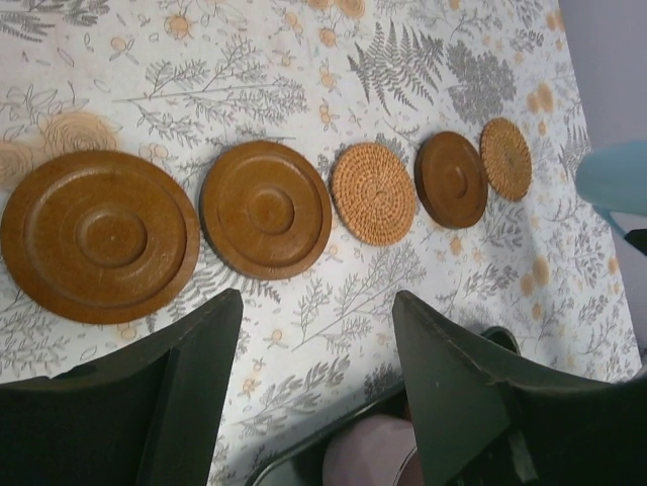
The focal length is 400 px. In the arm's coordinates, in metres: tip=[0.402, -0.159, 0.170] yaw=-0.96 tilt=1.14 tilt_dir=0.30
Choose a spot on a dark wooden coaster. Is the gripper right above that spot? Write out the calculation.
Dark wooden coaster: pixel (99, 232)
Where the gripper would land: (197, 305)
Gap right in the image ~ -0.065 m
Gap up in the image ~ 0.044 m
Image right, in the arm's axes = (cos(yaw), sin(yaw)) = (cos(-0.96), sin(-0.96)) = (0.574, -0.819)
Image up, in the arm's axes = (-sin(yaw), cos(yaw)) = (0.819, 0.574)
Move = gap right * image right + gap up * image up = -0.065 * (0.574, -0.819) + 0.044 * (0.819, 0.574) = (-0.001, 0.078) m
New position = tip + move = (0.402, -0.159) + (-0.001, 0.078) = (0.401, -0.081) m
Distance to move = sqrt((-0.001)**2 + 0.078**2) = 0.078 m
Lined up (within 0.02 m)? 0.078 >= 0.02, so no
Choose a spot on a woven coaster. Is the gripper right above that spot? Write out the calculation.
Woven coaster: pixel (374, 194)
Where the gripper would land: (197, 305)
Gap right in the image ~ 0.155 m
Gap up in the image ~ 0.105 m
Image right, in the arm's axes = (cos(yaw), sin(yaw)) = (cos(-0.96), sin(-0.96)) = (0.574, -0.819)
Image up, in the arm's axes = (-sin(yaw), cos(yaw)) = (0.819, 0.574)
Move = gap right * image right + gap up * image up = 0.155 * (0.574, -0.819) + 0.105 * (0.819, 0.574) = (0.175, -0.067) m
New position = tip + move = (0.402, -0.159) + (0.175, -0.067) = (0.577, -0.226) m
Distance to move = sqrt(0.175**2 + (-0.067)**2) = 0.187 m
Lined up (within 0.02 m)? 0.187 >= 0.02, so no
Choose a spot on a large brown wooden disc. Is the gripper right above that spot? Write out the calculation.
Large brown wooden disc: pixel (450, 171)
Where the gripper would land: (197, 305)
Gap right in the image ~ 0.264 m
Gap up in the image ~ 0.150 m
Image right, in the arm's axes = (cos(yaw), sin(yaw)) = (cos(-0.96), sin(-0.96)) = (0.574, -0.819)
Image up, in the arm's axes = (-sin(yaw), cos(yaw)) = (0.819, 0.574)
Move = gap right * image right + gap up * image up = 0.264 * (0.574, -0.819) + 0.150 * (0.819, 0.574) = (0.274, -0.130) m
New position = tip + move = (0.402, -0.159) + (0.274, -0.130) = (0.676, -0.289) m
Distance to move = sqrt(0.274**2 + (-0.130)**2) = 0.303 m
Lined up (within 0.02 m)? 0.303 >= 0.02, so no
